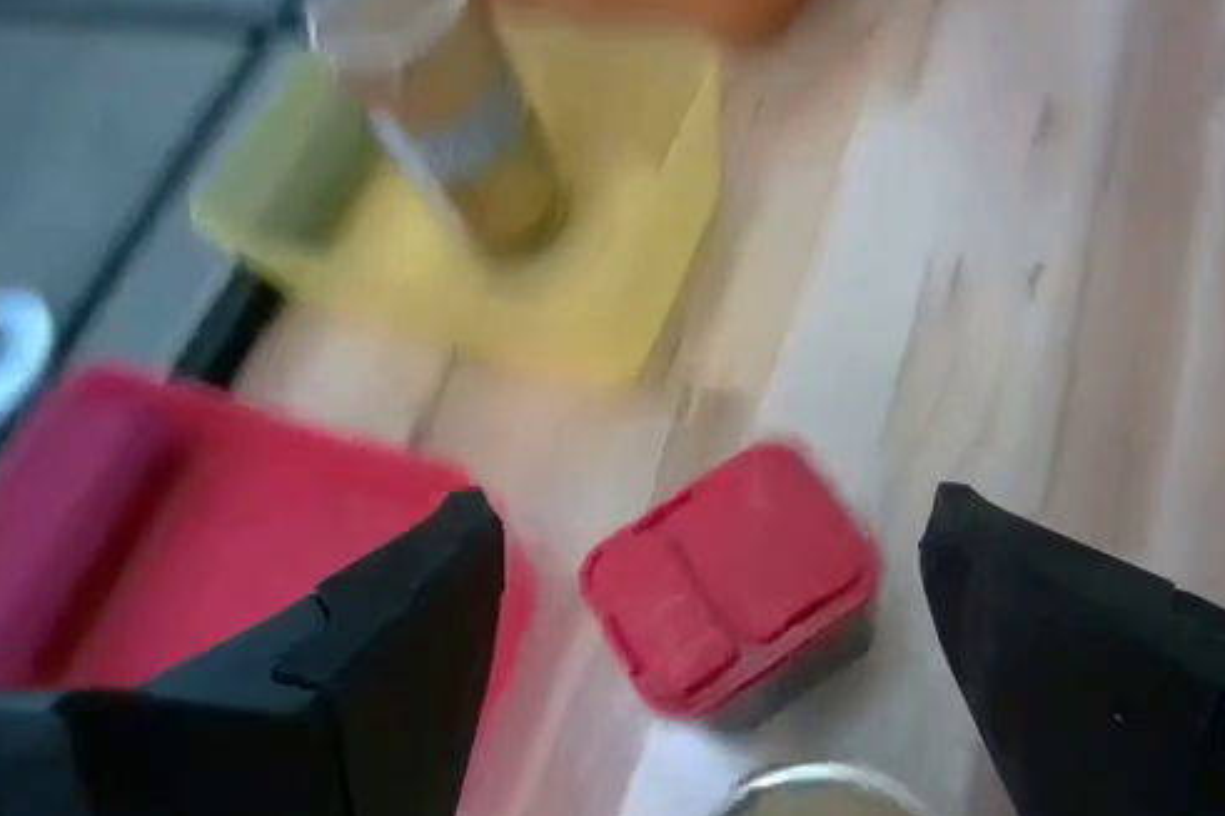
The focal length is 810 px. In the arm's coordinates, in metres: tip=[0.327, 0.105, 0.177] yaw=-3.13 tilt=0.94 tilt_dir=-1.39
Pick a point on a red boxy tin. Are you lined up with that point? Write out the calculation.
Red boxy tin: pixel (732, 585)
Spot straight below the gripper: (778, 692)
Gap right in the image ≈ -0.007 m
Gap up in the image ≈ 0.022 m
Image right, in the arm's axes = (cos(yaw), sin(yaw)) = (cos(-3.13), sin(-3.13)) = (-1.000, -0.012)
Image up, in the arm's axes = (-sin(yaw), cos(yaw)) = (0.012, -1.000)
Move = gap right × image right + gap up × image up = -0.007 × (-1.000, -0.012) + 0.022 × (0.012, -1.000) = (0.007, -0.022) m
Goal = tip + move = (0.327, 0.105) + (0.007, -0.022) = (0.334, 0.083) m
Length of the move = √(0.007² + (-0.022)²) = 0.023 m
Lined up (within 0.02 m)? 0.023 ≥ 0.02, so no
